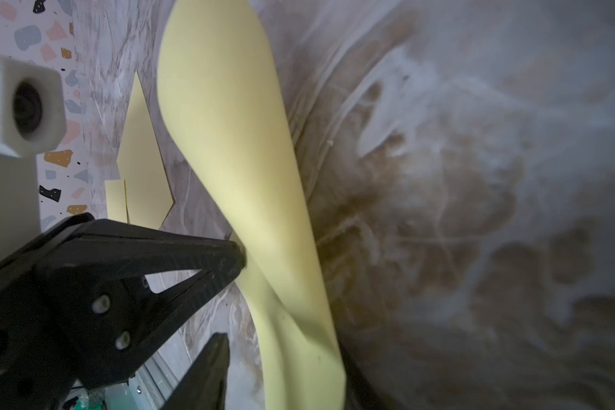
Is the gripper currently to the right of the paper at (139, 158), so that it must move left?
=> Yes
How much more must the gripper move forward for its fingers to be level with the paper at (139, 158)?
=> Approx. 7.4 in
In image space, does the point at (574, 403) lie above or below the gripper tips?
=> Below
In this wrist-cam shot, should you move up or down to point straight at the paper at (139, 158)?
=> Up
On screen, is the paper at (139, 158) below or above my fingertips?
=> Above
